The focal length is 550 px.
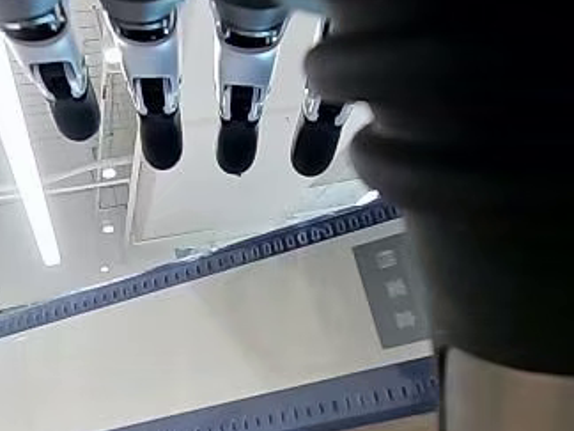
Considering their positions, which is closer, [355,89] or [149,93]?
[355,89]

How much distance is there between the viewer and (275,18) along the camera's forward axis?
137 millimetres

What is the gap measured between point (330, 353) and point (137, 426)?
46 mm

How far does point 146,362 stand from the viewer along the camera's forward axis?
0.395 feet

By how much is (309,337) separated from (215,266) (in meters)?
0.027

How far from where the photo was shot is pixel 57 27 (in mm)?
118

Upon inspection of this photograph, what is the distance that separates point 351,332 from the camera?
11.6 centimetres

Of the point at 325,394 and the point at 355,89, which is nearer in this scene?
the point at 355,89

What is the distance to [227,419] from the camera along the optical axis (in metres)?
0.114

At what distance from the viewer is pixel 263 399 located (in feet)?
0.374

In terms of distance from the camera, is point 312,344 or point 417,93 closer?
point 417,93

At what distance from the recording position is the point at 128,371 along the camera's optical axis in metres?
0.120

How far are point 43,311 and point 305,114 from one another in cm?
8.8

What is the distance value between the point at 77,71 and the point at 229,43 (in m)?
0.040

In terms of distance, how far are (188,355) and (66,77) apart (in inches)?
3.04

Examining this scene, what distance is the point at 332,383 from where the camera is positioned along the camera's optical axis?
0.113m

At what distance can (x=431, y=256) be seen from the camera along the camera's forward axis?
6.7 cm

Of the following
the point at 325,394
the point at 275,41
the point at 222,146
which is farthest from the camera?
the point at 222,146

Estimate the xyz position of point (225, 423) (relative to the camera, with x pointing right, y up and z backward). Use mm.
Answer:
(-13, -44, -113)

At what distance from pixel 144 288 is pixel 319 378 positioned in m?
0.046

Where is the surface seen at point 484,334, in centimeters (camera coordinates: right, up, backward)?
(2.3, -1.4, -6.7)

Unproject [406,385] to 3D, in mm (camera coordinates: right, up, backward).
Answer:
(23, -33, -110)

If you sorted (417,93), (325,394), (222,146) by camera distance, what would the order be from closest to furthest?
(417,93), (325,394), (222,146)
